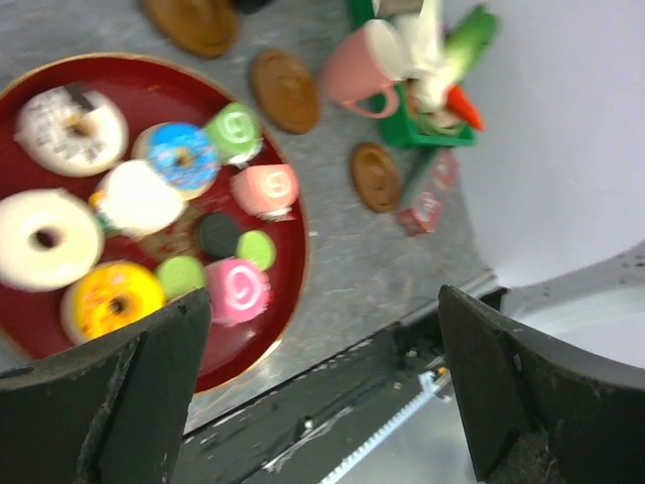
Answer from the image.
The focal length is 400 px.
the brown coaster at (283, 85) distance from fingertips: 16 inches.
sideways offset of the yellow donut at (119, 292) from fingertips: 6 inches to the left.
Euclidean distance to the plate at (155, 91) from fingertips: 13 inches.
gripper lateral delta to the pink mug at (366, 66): 2 inches to the right.
